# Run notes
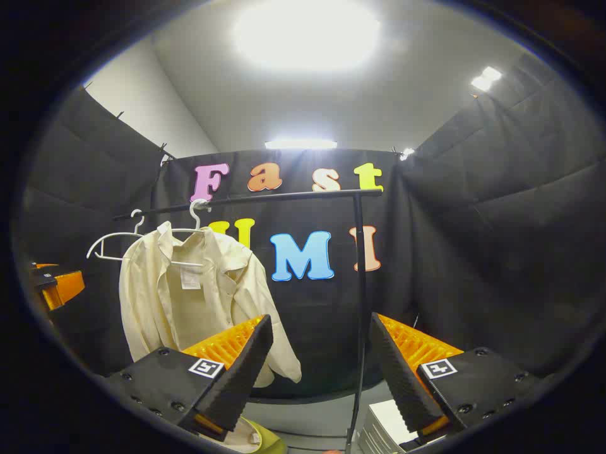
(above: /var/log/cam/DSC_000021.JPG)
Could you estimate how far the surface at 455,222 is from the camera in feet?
2.4 ft or so.
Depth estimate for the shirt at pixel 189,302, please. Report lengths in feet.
It's about 1.5 ft away.
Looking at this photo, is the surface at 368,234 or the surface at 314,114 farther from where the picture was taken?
The surface at 314,114 is deeper.
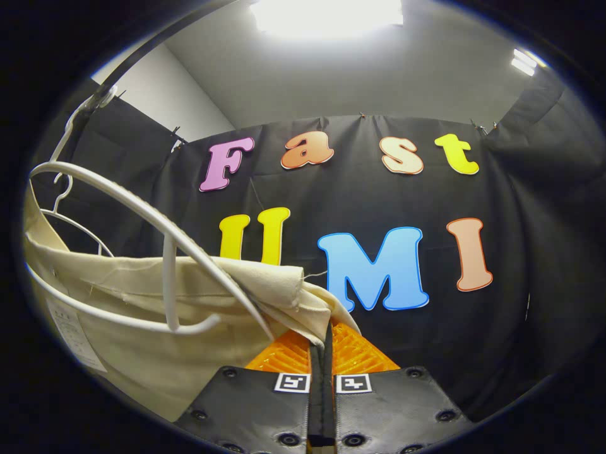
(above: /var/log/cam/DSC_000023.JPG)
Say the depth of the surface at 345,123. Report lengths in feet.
2.9 ft.
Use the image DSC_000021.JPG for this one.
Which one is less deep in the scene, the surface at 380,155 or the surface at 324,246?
The surface at 324,246 is in front.
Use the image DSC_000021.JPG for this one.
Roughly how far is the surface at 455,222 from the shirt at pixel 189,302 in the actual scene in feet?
Close to 3.5 ft.
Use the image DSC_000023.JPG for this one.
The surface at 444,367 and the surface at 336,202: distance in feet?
Just about 2.7 ft.
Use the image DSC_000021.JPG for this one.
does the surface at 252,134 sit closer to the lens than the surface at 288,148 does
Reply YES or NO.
NO
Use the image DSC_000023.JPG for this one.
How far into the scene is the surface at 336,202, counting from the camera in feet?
It's about 2.3 ft away.
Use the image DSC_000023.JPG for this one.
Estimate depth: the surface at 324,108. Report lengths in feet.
Approximately 6.8 ft.
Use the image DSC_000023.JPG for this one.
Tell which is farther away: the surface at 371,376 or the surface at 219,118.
That would be the surface at 219,118.
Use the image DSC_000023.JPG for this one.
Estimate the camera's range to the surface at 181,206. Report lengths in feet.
The surface at 181,206 sits about 2.9 ft away.
